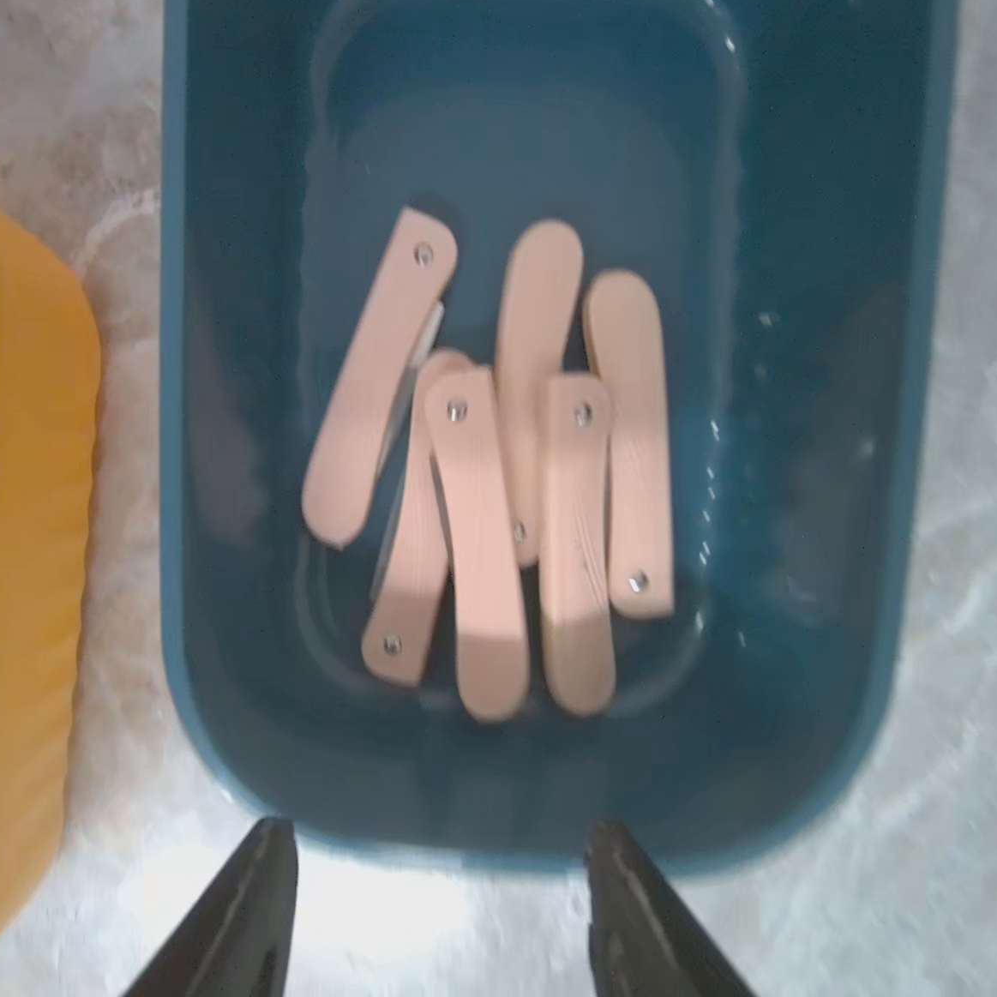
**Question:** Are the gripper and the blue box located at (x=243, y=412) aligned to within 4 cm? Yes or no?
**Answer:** no

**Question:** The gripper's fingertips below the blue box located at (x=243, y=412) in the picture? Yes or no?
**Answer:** yes

